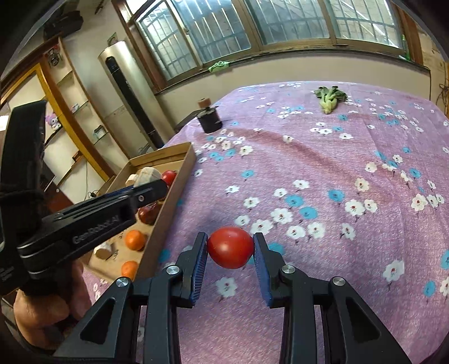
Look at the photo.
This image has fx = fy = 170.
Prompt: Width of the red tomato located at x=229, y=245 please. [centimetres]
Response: 3.0

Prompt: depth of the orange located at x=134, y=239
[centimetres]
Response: 22.4

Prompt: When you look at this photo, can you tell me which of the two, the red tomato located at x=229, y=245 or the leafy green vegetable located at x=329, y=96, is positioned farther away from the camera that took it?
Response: leafy green vegetable

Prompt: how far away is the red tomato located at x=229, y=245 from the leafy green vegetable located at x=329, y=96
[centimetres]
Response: 43.3

